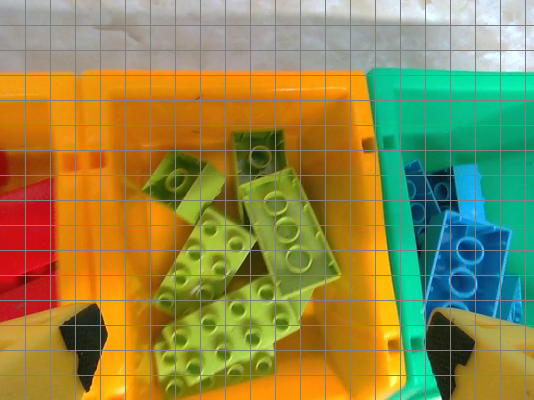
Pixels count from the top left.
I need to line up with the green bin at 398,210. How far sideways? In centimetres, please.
right: 6.0
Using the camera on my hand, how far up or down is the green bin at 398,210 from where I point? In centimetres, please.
up: 0.5
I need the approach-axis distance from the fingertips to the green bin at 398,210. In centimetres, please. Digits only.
6.0
